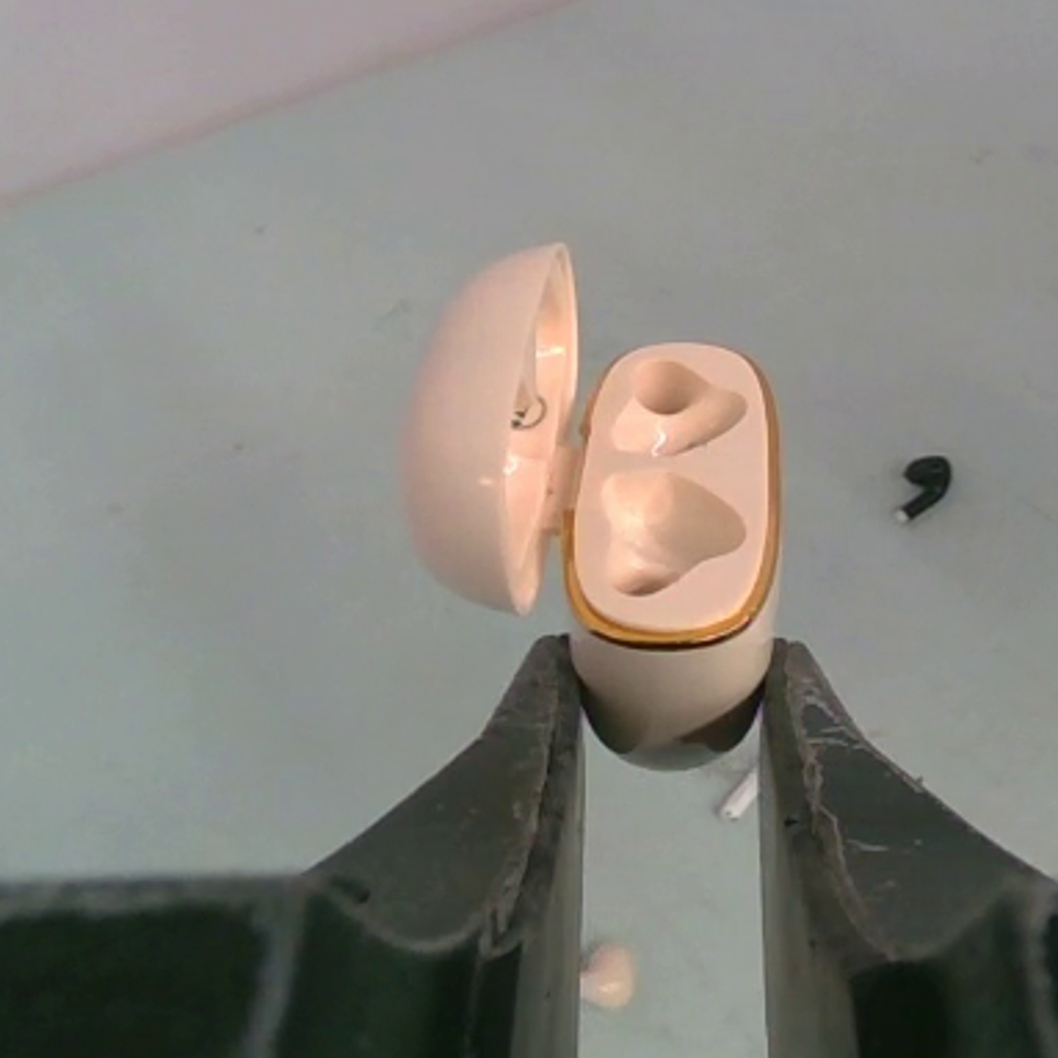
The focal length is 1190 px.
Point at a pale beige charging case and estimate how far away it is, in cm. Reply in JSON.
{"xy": [653, 493], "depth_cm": 12.6}
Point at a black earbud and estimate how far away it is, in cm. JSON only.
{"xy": [929, 470], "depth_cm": 46.7}
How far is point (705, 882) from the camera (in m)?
0.370
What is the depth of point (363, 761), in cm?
39.2
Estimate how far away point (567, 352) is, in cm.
13.2
